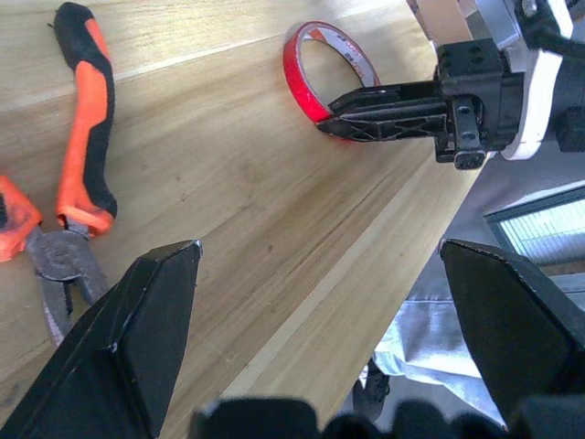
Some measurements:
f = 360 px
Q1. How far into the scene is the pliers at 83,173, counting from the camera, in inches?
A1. About 4.9 in.

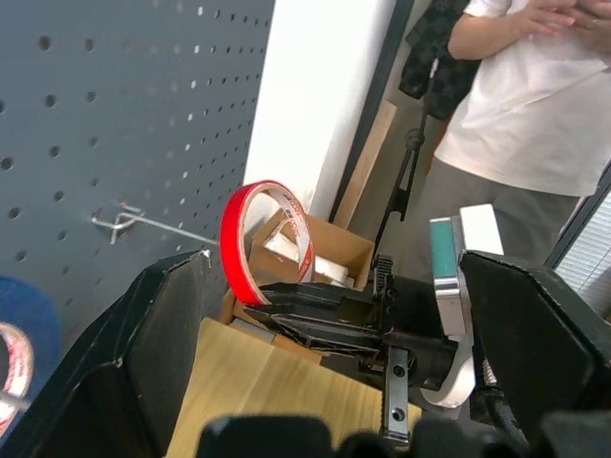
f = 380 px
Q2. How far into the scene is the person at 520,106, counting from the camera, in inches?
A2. About 33.1 in.

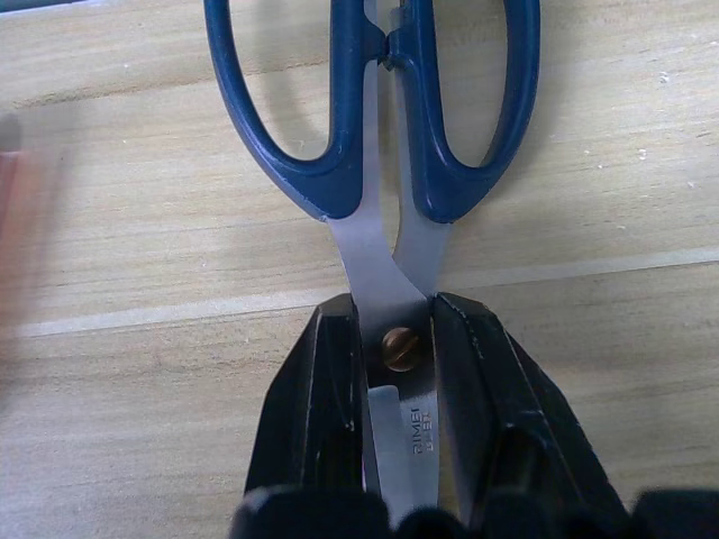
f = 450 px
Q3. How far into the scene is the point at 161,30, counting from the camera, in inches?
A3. About 5.3 in.

